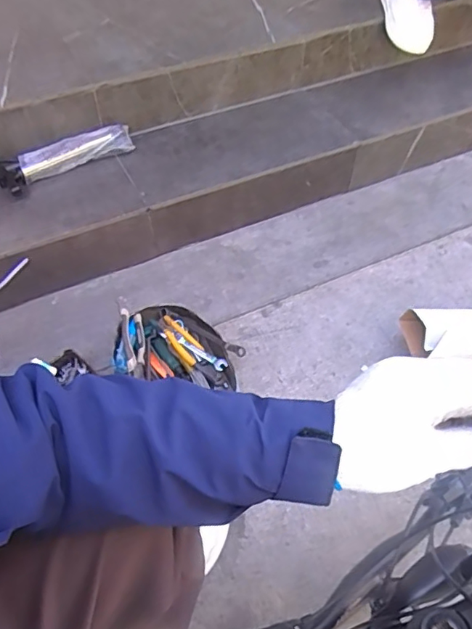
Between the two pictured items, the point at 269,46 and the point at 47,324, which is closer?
the point at 47,324

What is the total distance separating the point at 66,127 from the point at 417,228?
3.070ft

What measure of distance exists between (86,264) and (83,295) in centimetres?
7.7

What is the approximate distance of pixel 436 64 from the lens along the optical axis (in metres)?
1.540

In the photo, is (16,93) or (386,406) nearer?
(386,406)

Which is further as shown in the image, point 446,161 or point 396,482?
point 446,161

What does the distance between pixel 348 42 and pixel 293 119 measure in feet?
0.867

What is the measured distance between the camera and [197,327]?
1.127 m

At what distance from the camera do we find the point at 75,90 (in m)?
1.252

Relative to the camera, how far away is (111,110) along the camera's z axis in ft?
4.378

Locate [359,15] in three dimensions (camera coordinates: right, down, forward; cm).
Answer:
(37.0, -89.3, 160.7)

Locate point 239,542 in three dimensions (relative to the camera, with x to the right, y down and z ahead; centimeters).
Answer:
(0.7, 40.6, 90.2)

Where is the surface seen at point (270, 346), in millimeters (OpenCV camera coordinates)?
(77, 72, 1161)

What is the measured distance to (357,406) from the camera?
1.238 ft

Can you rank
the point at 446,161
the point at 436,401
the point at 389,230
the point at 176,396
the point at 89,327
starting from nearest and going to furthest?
the point at 436,401 → the point at 176,396 → the point at 89,327 → the point at 389,230 → the point at 446,161

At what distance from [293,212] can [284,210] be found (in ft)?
0.086

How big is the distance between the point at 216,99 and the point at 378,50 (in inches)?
19.34

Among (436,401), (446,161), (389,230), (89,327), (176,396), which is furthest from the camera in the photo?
(446,161)

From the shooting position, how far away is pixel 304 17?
1.525m

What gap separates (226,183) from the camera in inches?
50.48

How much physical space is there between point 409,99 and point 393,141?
0.603 feet

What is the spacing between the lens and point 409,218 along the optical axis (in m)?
1.393

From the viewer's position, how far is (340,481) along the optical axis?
36.6 cm
